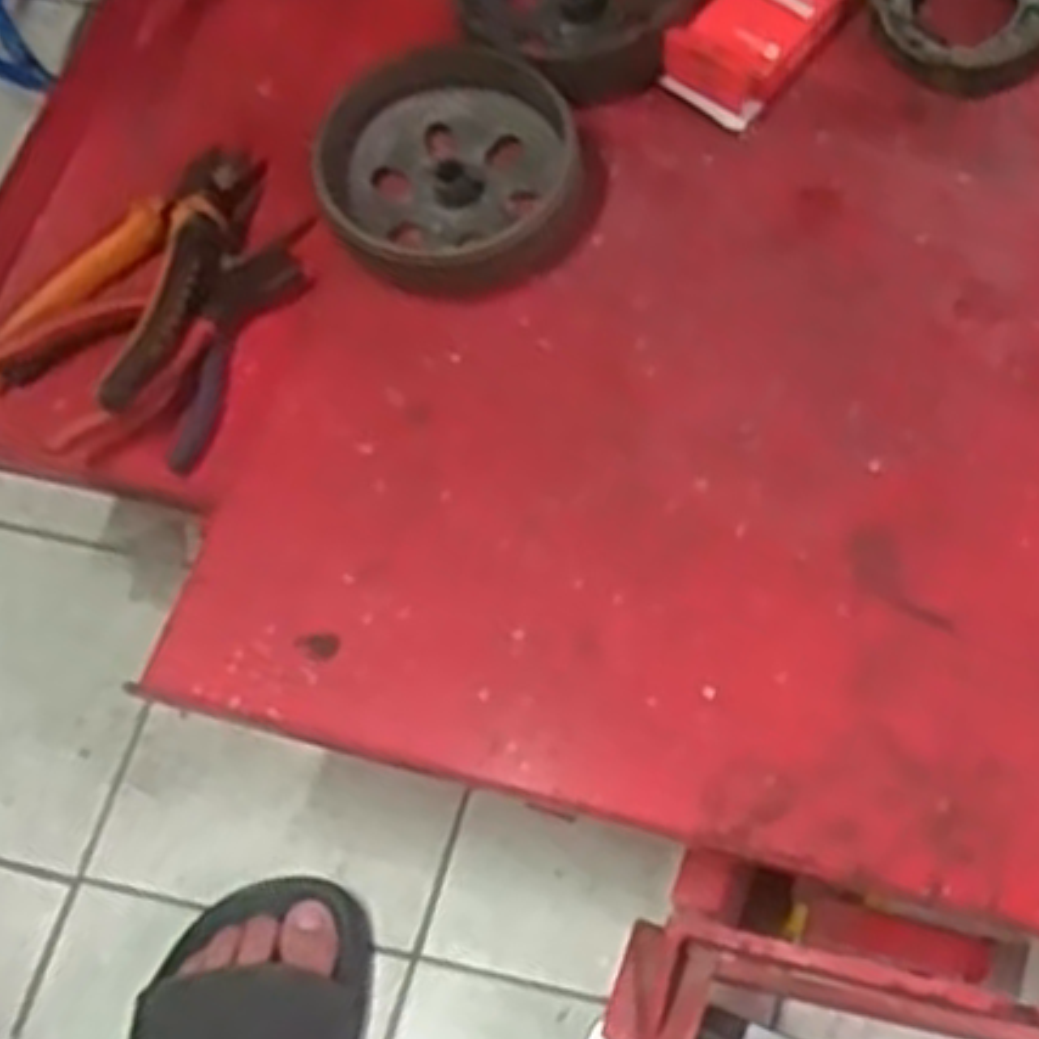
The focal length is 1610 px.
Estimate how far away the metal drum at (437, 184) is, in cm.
87.2
